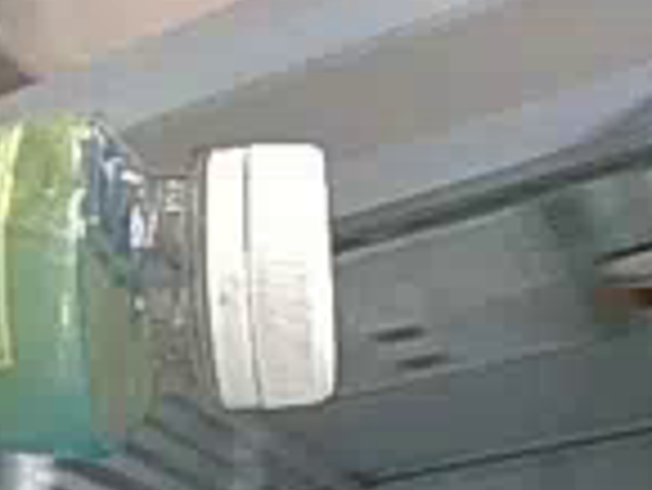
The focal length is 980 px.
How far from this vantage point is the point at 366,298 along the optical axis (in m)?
0.420

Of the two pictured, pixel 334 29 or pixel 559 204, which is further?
pixel 559 204

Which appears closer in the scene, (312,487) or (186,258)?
(186,258)

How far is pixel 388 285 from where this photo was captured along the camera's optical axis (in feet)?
1.349

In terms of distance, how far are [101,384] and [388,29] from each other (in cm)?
18.1

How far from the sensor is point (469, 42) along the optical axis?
291mm

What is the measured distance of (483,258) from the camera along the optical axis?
39.6 cm

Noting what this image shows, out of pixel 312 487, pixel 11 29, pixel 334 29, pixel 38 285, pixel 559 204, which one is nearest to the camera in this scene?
pixel 38 285

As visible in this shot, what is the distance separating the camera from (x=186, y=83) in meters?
0.310

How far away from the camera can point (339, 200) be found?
1.168 feet

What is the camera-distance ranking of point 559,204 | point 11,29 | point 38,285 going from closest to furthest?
point 38,285 < point 559,204 < point 11,29

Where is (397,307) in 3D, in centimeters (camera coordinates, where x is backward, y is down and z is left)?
(-43.1, 2.8, -3.1)

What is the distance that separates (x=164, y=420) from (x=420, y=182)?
17.6 centimetres

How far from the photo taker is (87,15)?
154.5cm

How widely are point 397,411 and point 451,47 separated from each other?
0.929 feet

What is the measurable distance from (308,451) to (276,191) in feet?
1.478

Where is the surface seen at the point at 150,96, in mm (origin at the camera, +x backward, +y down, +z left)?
(-314, -48, 57)

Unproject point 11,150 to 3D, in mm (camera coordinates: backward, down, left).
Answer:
(-136, -13, 44)

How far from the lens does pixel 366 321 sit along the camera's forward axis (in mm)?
437

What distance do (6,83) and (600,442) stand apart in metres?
1.040

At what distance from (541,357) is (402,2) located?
0.809 feet

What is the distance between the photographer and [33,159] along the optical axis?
0.134m

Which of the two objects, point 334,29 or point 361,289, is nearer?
point 334,29
